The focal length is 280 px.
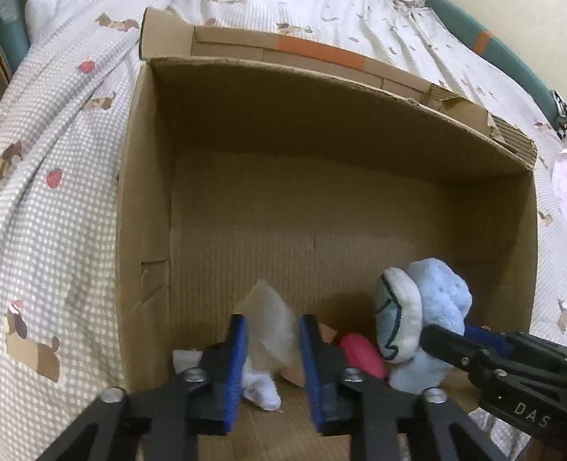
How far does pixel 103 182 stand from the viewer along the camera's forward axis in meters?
0.21

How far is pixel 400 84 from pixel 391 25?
0.64m

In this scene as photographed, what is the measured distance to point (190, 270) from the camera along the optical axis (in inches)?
7.20

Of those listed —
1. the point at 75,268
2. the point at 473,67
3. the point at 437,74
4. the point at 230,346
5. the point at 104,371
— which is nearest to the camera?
the point at 230,346

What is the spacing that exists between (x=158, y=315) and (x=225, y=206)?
88 millimetres

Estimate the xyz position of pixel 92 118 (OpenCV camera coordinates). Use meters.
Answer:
(-0.213, -0.132, 0.240)

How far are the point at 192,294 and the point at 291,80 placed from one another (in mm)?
148

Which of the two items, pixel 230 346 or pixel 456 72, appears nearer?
pixel 230 346

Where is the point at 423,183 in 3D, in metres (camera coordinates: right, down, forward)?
(0.136, -0.047, 0.243)

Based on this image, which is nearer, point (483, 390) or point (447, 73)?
point (483, 390)

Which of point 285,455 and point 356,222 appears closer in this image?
point 285,455

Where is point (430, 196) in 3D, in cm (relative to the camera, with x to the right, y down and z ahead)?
(14.4, -3.5, 24.4)

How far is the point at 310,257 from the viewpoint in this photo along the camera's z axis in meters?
0.21

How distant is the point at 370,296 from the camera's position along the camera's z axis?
216 mm

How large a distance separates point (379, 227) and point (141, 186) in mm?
185

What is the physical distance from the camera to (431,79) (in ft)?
1.65

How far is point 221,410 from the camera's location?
62mm

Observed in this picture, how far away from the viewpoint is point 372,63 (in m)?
0.26

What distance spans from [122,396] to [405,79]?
37.3 centimetres

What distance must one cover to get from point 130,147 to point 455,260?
0.29 metres

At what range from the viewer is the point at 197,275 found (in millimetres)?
183

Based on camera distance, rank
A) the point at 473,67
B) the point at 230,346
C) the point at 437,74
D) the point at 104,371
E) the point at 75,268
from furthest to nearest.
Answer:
1. the point at 473,67
2. the point at 437,74
3. the point at 75,268
4. the point at 104,371
5. the point at 230,346

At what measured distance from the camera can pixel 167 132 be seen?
14.1cm
